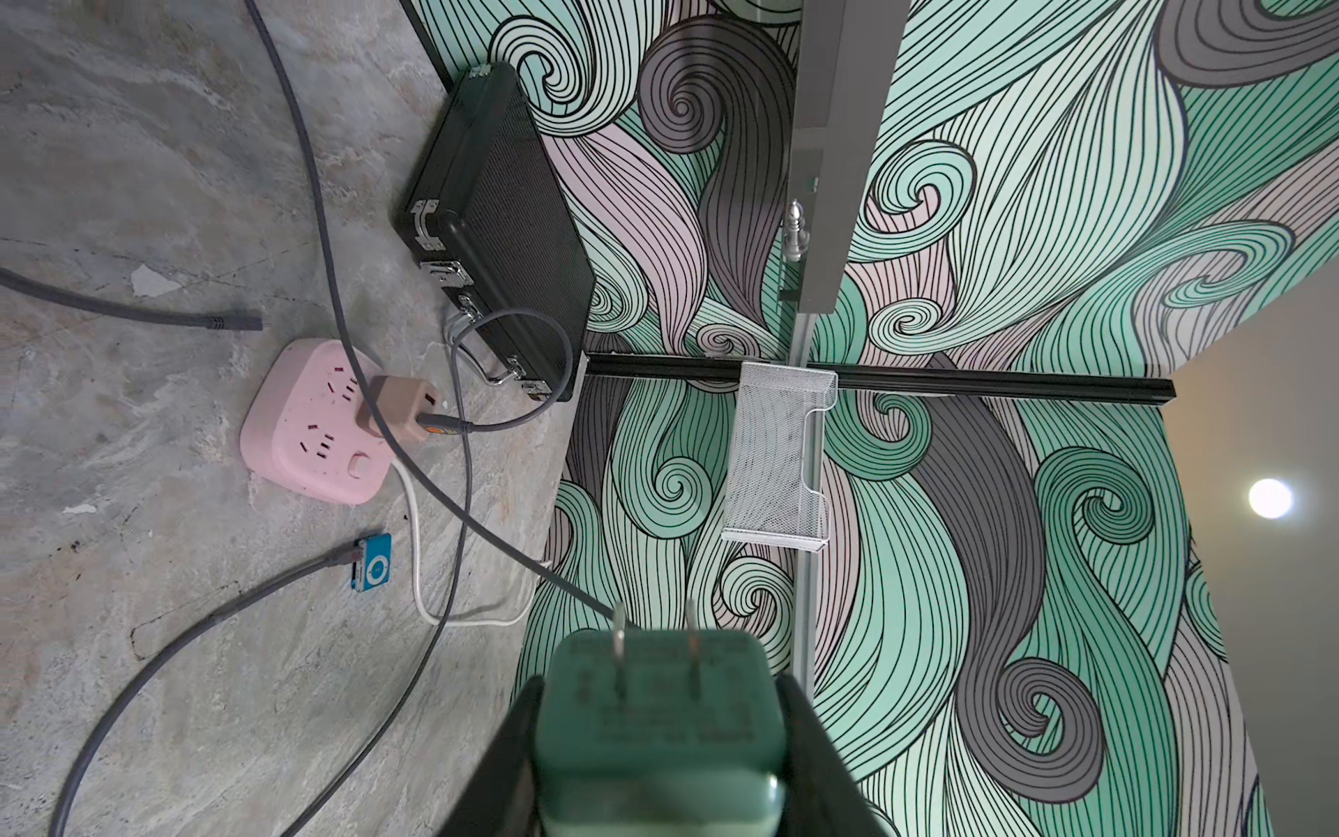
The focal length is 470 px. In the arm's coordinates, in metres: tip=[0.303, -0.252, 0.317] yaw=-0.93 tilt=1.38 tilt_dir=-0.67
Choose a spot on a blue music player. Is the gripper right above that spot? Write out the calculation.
Blue music player: pixel (372, 561)
Where the gripper would land: left of the picture
Gap right in the picture ≈ 0.226 m
Gap up in the picture ≈ -0.115 m
Picture right, in the arm's axes = (cos(yaw), sin(yaw)) = (cos(-0.93), sin(-0.93)) = (0.598, -0.802)
Picture up, in the arm's axes = (-sin(yaw), cos(yaw)) = (0.802, 0.598)
Move = gap right * picture right + gap up * picture up = 0.226 * (0.598, -0.802) + (-0.115) * (0.802, 0.598) = (0.043, -0.250) m
Target = tip + move = (0.303, -0.252) + (0.043, -0.250) = (0.346, -0.502) m
Length of the move = sqrt(0.043^2 + (-0.250)^2) = 0.254 m
Lined up (within 0.02 m)? 0.254 >= 0.02, so no
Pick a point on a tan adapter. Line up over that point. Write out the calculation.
Tan adapter: pixel (399, 409)
Where the gripper would land: left of the picture
Gap right in the picture ≈ 0.212 m
Gap up in the picture ≈ 0.009 m
Picture right, in the arm's axes = (cos(yaw), sin(yaw)) = (cos(-0.93), sin(-0.93)) = (0.598, -0.802)
Picture up, in the arm's axes = (-sin(yaw), cos(yaw)) = (0.802, 0.598)
Move = gap right * picture right + gap up * picture up = 0.212 * (0.598, -0.802) + 0.009 * (0.802, 0.598) = (0.134, -0.165) m
Target = tip + move = (0.303, -0.252) + (0.134, -0.165) = (0.437, -0.417) m
Length of the move = sqrt(0.134^2 + (-0.165)^2) = 0.213 m
Lined up to begin with (within 0.02 m)? 0.213 >= 0.02, so no
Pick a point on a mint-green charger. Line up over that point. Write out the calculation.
Mint-green charger: pixel (660, 725)
Where the gripper would land: left of the picture
Gap right in the picture ≈ -0.020 m (as if seen from straight overhead; perspective puts the point's pixel right of the landing spot)
Gap up in the picture ≈ 0.013 m
Picture right, in the arm's axes = (cos(yaw), sin(yaw)) = (cos(-0.93), sin(-0.93)) = (0.598, -0.802)
Picture up, in the arm's axes = (-sin(yaw), cos(yaw)) = (0.802, 0.598)
Move = gap right * picture right + gap up * picture up = -0.020 * (0.598, -0.802) + 0.013 * (0.802, 0.598) = (-0.002, 0.024) m
Target = tip + move = (0.303, -0.252) + (-0.002, 0.024) = (0.301, -0.228) m
Length of the move = sqrt((-0.002)^2 + 0.024^2) = 0.024 m
Lined up to begin with (within 0.02 m)? 0.024 >= 0.02, so no
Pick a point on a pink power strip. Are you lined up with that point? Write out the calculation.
Pink power strip: pixel (311, 425)
Where the gripper would land: left of the picture
Gap right in the picture ≈ 0.174 m
Gap up in the picture ≈ 0.006 m
Picture right, in the arm's axes = (cos(yaw), sin(yaw)) = (cos(-0.93), sin(-0.93)) = (0.598, -0.802)
Picture up, in the arm's axes = (-sin(yaw), cos(yaw)) = (0.802, 0.598)
Move = gap right * picture right + gap up * picture up = 0.174 * (0.598, -0.802) + 0.006 * (0.802, 0.598) = (0.109, -0.136) m
Target = tip + move = (0.303, -0.252) + (0.109, -0.136) = (0.412, -0.388) m
Length of the move = sqrt(0.109^2 + (-0.136)^2) = 0.174 m
Lined up (within 0.02 m)? 0.174 >= 0.02, so no
